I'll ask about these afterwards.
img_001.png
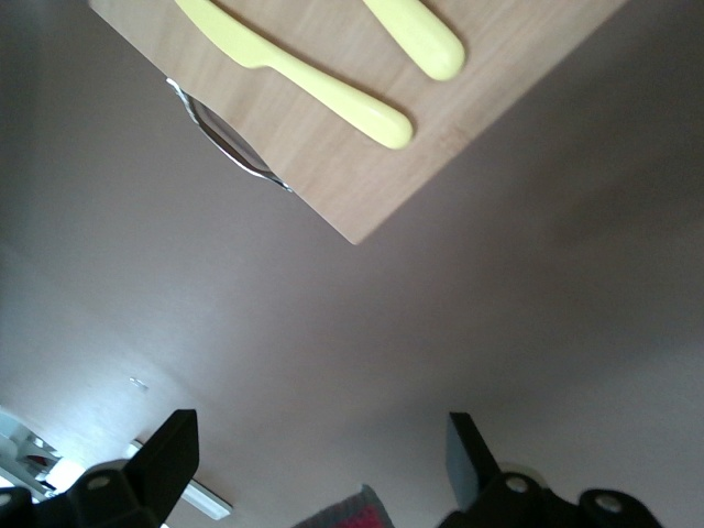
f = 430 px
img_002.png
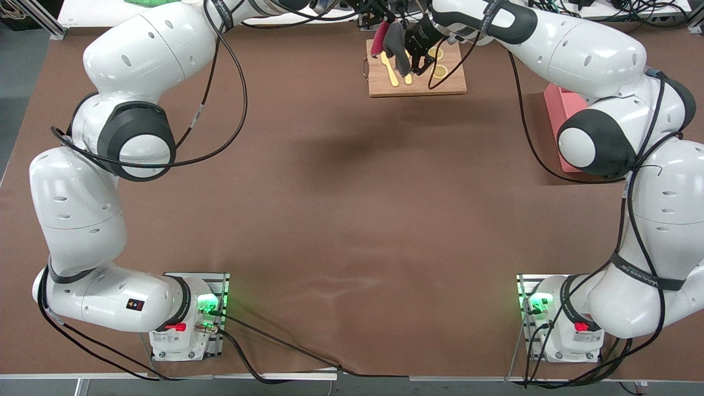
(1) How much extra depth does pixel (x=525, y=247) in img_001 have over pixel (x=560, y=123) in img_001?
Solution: 50 millimeters.
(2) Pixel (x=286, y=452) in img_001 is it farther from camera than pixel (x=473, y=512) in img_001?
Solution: Yes.
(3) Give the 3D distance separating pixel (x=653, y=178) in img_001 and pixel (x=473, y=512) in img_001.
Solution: 215 millimeters.
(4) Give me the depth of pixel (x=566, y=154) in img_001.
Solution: 234 millimeters.
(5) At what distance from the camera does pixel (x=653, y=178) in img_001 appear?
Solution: 225 millimeters.
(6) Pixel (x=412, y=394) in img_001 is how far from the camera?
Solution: 409 millimeters.
